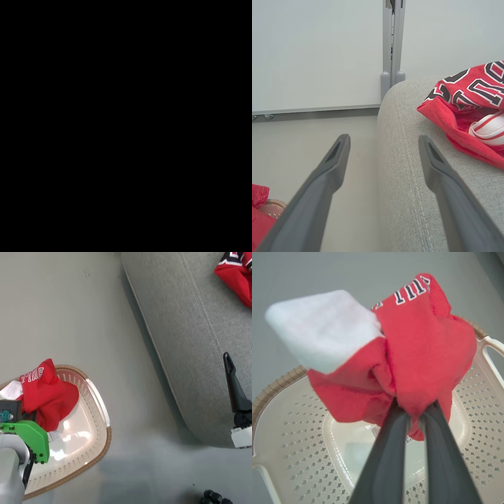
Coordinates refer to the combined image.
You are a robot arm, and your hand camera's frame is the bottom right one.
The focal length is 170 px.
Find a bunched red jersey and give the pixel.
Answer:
[417, 357]

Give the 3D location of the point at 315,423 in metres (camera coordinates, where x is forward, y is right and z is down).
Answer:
(0.279, -0.091, 0.068)

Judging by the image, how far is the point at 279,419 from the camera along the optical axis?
0.700ft

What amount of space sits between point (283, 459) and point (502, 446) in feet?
0.918

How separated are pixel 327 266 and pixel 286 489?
0.421 m

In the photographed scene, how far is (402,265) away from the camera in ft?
1.274

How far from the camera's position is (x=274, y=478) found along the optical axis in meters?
0.202

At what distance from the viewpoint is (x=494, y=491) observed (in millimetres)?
182

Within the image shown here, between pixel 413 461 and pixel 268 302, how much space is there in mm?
434

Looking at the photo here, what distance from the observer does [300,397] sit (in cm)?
22.2

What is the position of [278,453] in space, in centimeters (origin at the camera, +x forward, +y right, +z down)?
(21.5, -11.0, 8.5)

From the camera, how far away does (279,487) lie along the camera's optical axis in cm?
20.2

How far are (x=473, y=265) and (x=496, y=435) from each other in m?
0.402

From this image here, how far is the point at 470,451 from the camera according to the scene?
0.268 meters

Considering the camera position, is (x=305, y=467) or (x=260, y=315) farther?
(x=260, y=315)

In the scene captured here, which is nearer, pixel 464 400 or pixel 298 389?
pixel 298 389

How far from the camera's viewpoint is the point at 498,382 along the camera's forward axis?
0.198 meters

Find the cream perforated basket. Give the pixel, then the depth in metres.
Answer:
(501, 448), 0.214 metres

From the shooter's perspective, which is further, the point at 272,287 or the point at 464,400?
the point at 272,287
